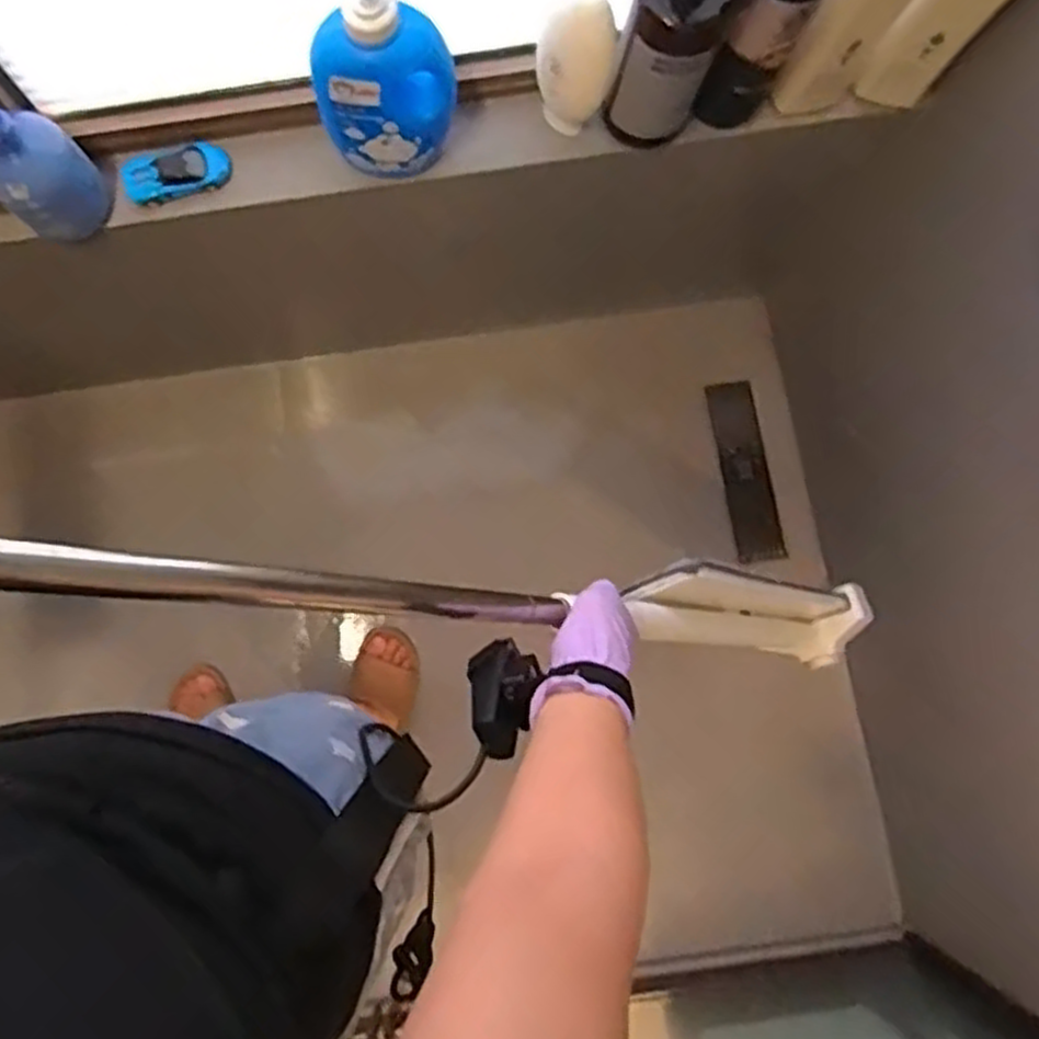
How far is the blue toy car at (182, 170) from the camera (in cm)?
88.8
